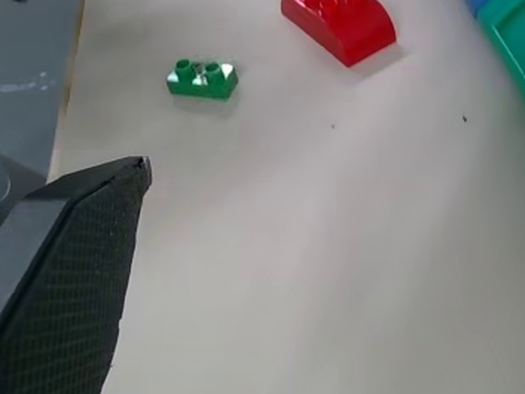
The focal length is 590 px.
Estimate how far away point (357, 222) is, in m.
0.232
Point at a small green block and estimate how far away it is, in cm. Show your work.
Location: (211, 81)
Endpoints: (169, 75), (237, 83)
Span in the image = √((237 - 169)² + (83 - 75)²) = 68 px
Physical span ≈ 3.5 cm
Depth = focal length · physical span / span in the image = 590 · 3.5 / 68 = 30.4 cm
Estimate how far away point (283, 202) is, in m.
0.242
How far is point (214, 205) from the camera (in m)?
0.245
